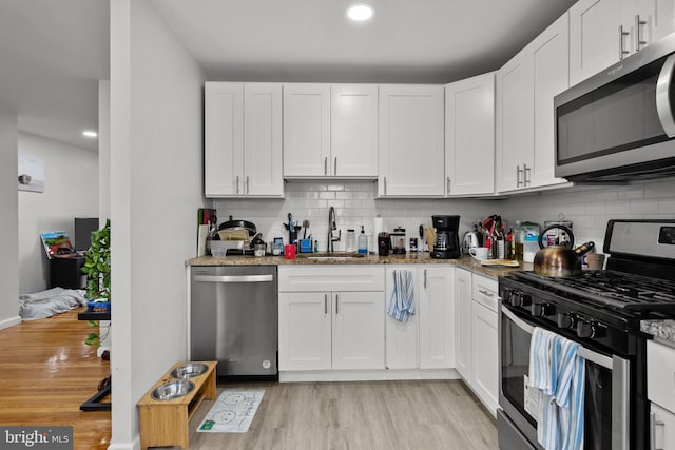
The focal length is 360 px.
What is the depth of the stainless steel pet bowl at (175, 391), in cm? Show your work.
Edge pixels: (151, 393), (194, 386)
Physical size ≈ 26.0 cm
Size in pixels = √((194 - 151)² + (393 - 386)²) = 44 px
Distance = focal length · physical size / size in pixels = 360 · 26.0 / 44 = 212.7 cm
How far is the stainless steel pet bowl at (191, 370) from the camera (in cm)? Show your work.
Edge pixels: (170, 375), (207, 365)
Physical size ≈ 25.4 cm
Size in pixels = √((207 - 170)² + (375 - 365)²) = 38 px
Distance = focal length · physical size / size in pixels = 360 · 25.4 / 38 = 240.6 cm
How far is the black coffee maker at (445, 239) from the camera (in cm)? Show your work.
Edge pixels: (445, 214), (445, 259)
Physical size ≈ 34.7 cm
Size in pixels = 259 - 214 = 45 px
Distance = focal length · physical size / size in pixels = 360 · 34.7 / 45 = 277.6 cm
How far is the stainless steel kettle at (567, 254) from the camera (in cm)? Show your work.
Edge pixels: (538, 245), (594, 245)
Physical size ≈ 26.8 cm
Size in pixels = 594 - 538 = 56 px
Distance = focal length · physical size / size in pixels = 360 · 26.8 / 56 = 172.3 cm
